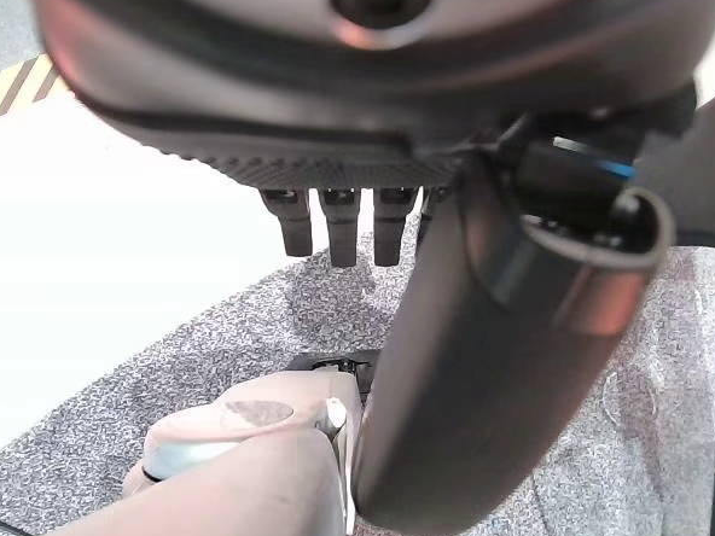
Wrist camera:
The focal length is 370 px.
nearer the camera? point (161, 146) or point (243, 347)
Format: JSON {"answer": "point (161, 146)"}
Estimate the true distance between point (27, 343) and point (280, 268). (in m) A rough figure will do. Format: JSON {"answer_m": 0.31}
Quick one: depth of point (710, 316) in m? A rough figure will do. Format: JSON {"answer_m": 0.53}
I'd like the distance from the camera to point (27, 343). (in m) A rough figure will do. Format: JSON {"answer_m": 0.45}
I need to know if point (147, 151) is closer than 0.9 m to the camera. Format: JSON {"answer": true}
